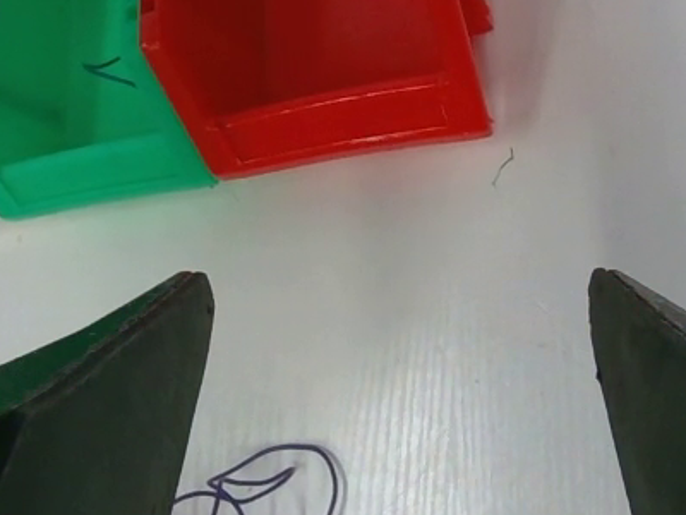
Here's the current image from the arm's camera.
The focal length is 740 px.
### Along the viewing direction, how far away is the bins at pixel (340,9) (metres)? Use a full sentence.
Relative to the camera, the bins at pixel (340,9) sits at a depth of 0.335 m.

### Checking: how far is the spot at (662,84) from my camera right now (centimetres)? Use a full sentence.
From the viewpoint of this photo, the spot at (662,84) is 27.0 cm away.

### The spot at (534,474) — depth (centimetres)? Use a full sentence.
From the lens, the spot at (534,474) is about 27.4 cm away.

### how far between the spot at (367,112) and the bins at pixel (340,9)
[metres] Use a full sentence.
The distance separating the spot at (367,112) and the bins at pixel (340,9) is roughly 0.085 m.

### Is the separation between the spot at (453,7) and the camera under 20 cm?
No

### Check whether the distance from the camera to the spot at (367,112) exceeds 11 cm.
Yes

